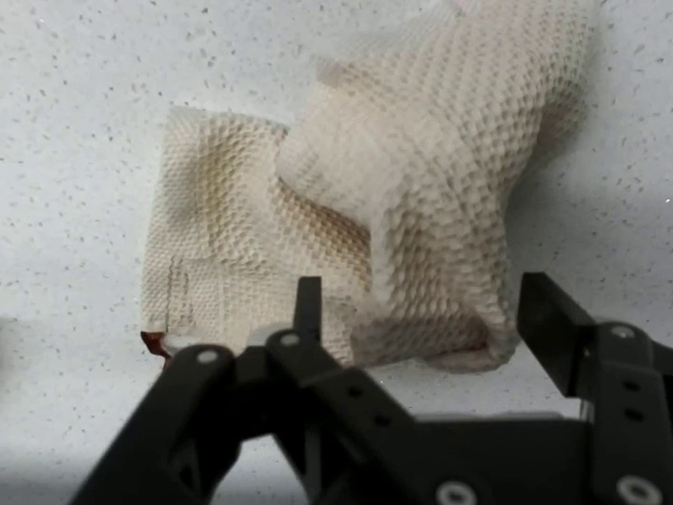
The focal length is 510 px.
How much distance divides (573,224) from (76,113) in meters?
0.263

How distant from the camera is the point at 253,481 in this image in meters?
0.362

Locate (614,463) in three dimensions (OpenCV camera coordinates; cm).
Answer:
(4.0, 3.1, 7.5)

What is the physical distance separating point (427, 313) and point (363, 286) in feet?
0.109

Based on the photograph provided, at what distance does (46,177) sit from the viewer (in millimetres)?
262

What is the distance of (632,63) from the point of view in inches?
9.59

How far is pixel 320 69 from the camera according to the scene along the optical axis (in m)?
0.212

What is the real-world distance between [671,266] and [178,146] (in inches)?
10.77

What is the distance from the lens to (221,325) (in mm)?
291

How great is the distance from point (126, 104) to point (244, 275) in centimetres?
10.4

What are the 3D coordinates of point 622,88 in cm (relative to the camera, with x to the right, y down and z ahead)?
(13.8, -7.9, 24.9)

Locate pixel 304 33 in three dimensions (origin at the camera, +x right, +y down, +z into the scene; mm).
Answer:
(-15, -101, 235)

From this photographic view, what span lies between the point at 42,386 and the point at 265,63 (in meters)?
0.246

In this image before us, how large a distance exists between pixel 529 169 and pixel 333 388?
0.209m

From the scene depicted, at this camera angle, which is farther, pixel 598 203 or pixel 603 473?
pixel 598 203

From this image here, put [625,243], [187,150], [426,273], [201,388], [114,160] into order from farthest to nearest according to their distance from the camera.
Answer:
1. [625,243]
2. [114,160]
3. [187,150]
4. [426,273]
5. [201,388]

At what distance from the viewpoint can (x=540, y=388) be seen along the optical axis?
0.329 metres

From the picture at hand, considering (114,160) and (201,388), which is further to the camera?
(114,160)

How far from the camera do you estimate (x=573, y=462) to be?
0.276ft

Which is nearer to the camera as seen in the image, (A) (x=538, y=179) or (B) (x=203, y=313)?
(A) (x=538, y=179)

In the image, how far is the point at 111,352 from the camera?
0.312m

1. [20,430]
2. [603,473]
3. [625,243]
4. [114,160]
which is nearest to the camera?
[603,473]

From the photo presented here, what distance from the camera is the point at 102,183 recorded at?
10.40 inches
